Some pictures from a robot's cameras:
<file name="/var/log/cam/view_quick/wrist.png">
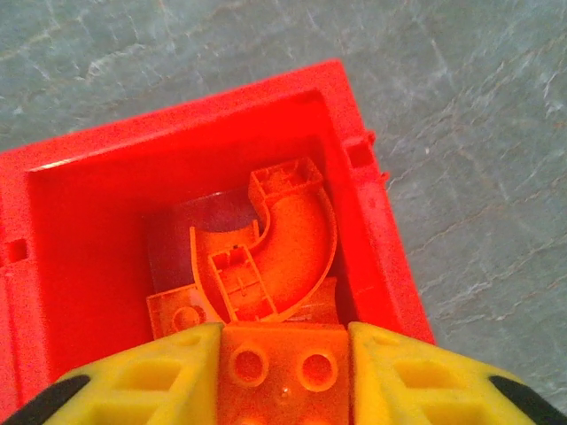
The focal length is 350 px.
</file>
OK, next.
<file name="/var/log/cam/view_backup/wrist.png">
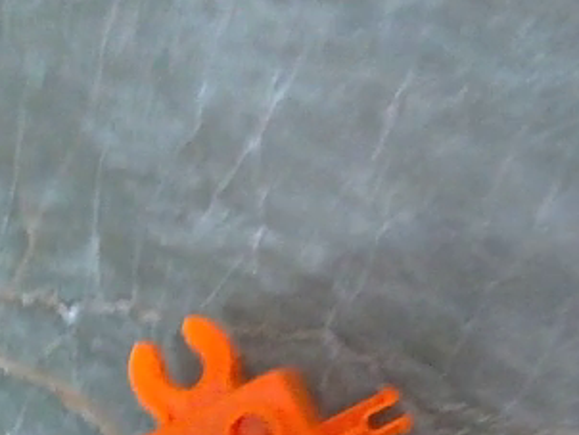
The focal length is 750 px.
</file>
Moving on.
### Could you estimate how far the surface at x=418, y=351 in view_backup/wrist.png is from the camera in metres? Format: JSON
{"result_m": 0.136}

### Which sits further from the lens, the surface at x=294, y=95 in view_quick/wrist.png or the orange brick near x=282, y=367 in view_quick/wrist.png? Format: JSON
{"result": "surface at x=294, y=95 in view_quick/wrist.png"}

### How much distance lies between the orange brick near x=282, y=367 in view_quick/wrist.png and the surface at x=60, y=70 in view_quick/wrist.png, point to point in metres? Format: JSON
{"result_m": 0.226}

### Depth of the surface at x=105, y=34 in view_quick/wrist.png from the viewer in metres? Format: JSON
{"result_m": 0.214}

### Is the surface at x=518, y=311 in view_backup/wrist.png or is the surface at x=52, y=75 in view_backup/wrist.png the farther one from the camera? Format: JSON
{"result": "surface at x=52, y=75 in view_backup/wrist.png"}

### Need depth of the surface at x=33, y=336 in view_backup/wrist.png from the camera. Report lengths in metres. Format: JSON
{"result_m": 0.148}

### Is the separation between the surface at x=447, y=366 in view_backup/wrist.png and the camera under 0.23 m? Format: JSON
{"result": true}

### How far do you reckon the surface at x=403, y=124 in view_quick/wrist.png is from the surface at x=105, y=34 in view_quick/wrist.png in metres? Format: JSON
{"result_m": 0.189}

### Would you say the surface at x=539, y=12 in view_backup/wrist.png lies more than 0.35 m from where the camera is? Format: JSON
{"result": false}

